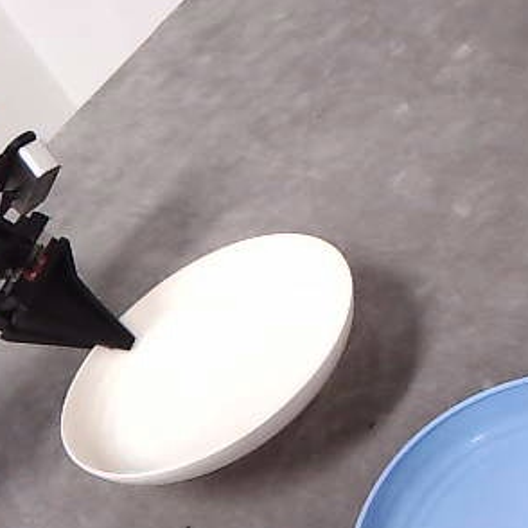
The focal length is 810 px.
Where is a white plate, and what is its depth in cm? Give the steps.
Location: (241, 334)
Opposite edges: (87, 470), (339, 254)
Span in the image = sqrt((339 - 87)**2 + (470 - 254)**2) = 332 px
True span ~ 19.0 cm
Distance = focal length * true span / span in the image = 810 * 19.0 / 332 = 46.4 cm
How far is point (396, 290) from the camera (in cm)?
50.8
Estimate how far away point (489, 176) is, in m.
0.538
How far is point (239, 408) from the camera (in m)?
0.472
